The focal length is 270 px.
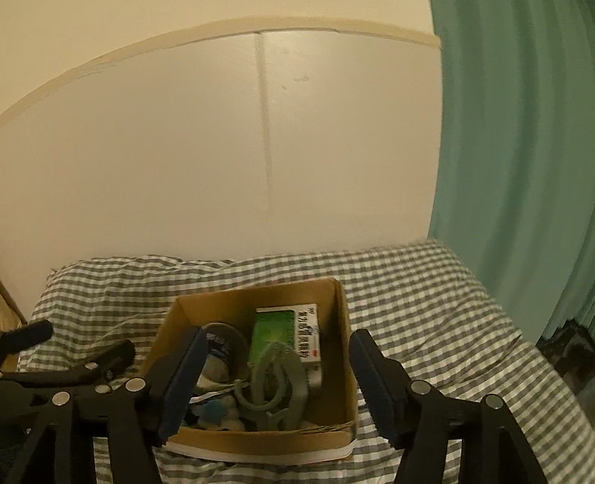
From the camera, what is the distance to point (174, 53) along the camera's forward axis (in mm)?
328

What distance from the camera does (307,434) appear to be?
0.17m

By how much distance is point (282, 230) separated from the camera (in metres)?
0.50

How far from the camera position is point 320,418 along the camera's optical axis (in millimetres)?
265

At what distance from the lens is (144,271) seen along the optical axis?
0.44m

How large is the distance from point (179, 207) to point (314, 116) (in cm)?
28.1

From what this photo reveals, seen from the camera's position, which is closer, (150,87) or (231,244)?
(150,87)

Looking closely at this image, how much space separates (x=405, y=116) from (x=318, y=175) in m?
0.19

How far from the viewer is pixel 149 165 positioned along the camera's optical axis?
41.0 cm

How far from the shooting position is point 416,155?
1.508 ft

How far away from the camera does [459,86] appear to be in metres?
0.42

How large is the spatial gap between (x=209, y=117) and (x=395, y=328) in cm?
42.9

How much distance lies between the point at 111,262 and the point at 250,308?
317 millimetres

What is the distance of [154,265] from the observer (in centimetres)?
44.6

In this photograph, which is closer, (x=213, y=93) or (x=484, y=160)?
(x=213, y=93)

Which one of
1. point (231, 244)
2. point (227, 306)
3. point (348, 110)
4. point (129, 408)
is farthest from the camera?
point (231, 244)

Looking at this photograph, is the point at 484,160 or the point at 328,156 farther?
the point at 484,160

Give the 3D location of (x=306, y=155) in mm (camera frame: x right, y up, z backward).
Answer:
(16, 144, -443)

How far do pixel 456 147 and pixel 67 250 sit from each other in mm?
882

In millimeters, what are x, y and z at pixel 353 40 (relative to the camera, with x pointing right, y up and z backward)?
(97, 331, -353)

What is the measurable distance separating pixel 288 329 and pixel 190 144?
1.073 feet

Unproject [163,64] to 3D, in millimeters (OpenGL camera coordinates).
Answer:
(-208, 292, -333)

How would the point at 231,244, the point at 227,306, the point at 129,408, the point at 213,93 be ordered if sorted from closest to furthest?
the point at 129,408 < the point at 227,306 < the point at 213,93 < the point at 231,244
